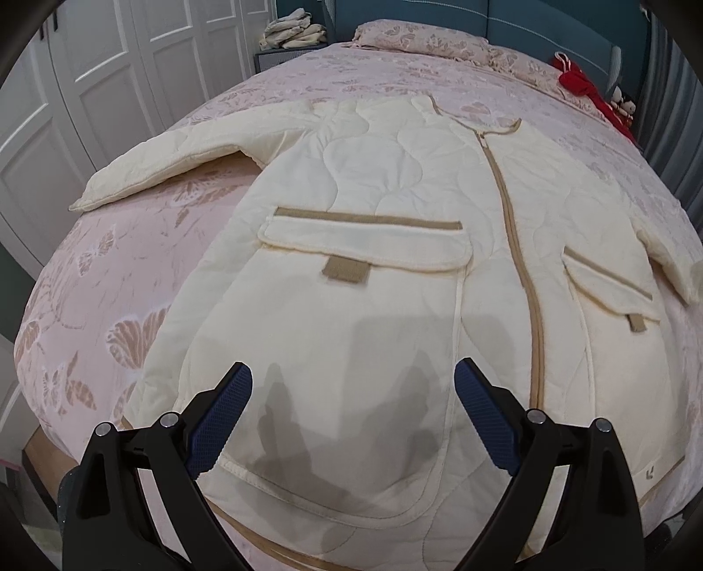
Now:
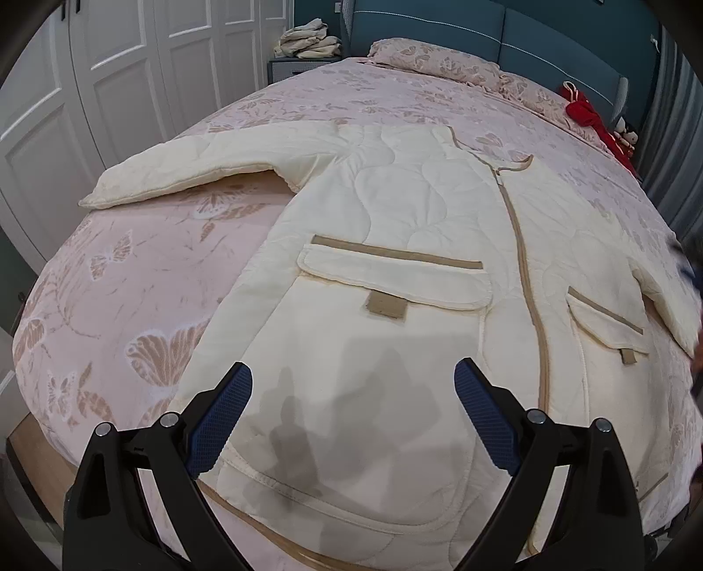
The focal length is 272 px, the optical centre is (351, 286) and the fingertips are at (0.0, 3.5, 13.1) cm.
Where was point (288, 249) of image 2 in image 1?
[249, 223]
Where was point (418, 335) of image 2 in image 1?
[382, 300]
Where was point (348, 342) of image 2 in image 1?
[302, 311]
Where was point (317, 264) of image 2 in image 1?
[277, 234]
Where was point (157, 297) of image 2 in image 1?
[134, 283]
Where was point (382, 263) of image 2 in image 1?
[346, 228]
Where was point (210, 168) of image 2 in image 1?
[181, 156]
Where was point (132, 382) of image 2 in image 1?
[110, 367]
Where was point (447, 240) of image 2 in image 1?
[421, 201]
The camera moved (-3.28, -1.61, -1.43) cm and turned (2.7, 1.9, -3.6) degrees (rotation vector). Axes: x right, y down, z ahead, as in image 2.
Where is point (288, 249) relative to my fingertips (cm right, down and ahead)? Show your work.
In image 1: (249, 223)
Lens distortion: too large to triangulate
Estimated depth ≈ 21.6 cm
Right of the camera ≈ -5.2 cm
Down from the camera ≈ -3.0 cm
From the fingertips = (right, down, depth) − fingertips = (-5.2, -3.0, 21.6) − (0.0, 3.5, 13.1) = (-5.2, -6.5, 8.5) cm
Between the fingers? no
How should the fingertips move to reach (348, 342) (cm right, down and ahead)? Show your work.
In image 1: (302, 311)
Lens distortion: small
With the camera's turn undone = (302, 311) rotated by (-2.7, -1.9, 3.6) degrees = (290, 321)
Shift in x = 290 − 348 = -58 px
Pixels from centre = 290 − 351 = -61 px
Depth = (focal length × move right − pixels from centre × move ahead) / shift = (272 × (-3.28) − (-61) × (-1.43)) / (-58) = (-892.16 − 87.23) / (-58) = -979.39 / (-58) = 16.9 cm
Right of the camera = (x − centre x) × depth / focal length = (348 − 351) × 16.9 / 272 = -0.2 cm
Down from the camera = (y − centre y) × depth / focal length = (342 − 286) × 16.9 / 272 = 3.5 cm
From the fingertips = (right, down, depth) − fingertips = (-0.2, 3.5, 16.9) − (0.0, 3.5, 13.1) = (-0.2, 0.0, 3.8) cm
Between the fingers? no
